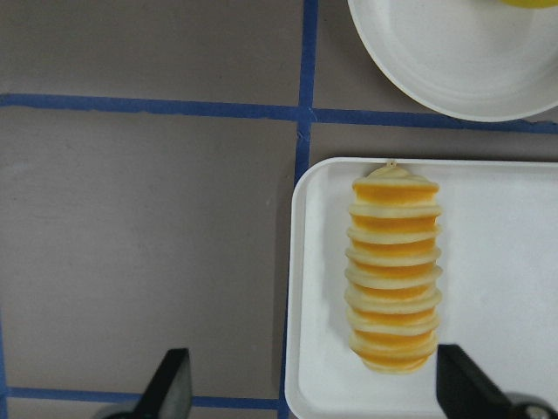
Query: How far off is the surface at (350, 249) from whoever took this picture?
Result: Around 11.4 inches.
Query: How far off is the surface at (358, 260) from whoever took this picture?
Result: Around 11.0 inches.
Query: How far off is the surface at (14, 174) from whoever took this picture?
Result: Around 11.9 inches.
